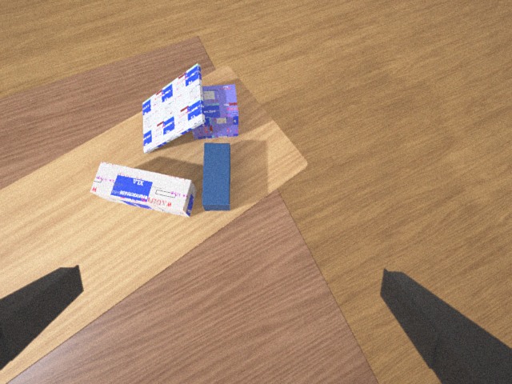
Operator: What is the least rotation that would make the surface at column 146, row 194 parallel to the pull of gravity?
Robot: Approximately 90°.
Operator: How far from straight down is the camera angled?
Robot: Approximately 16°.
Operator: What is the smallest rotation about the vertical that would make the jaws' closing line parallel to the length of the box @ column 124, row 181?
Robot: Approximately 10°.
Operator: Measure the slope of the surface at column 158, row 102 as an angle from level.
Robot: Approximately 40°.
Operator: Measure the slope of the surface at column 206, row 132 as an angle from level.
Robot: Approximately 90°.
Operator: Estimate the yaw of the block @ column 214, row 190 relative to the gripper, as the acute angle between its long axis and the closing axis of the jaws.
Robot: Approximately 88°.
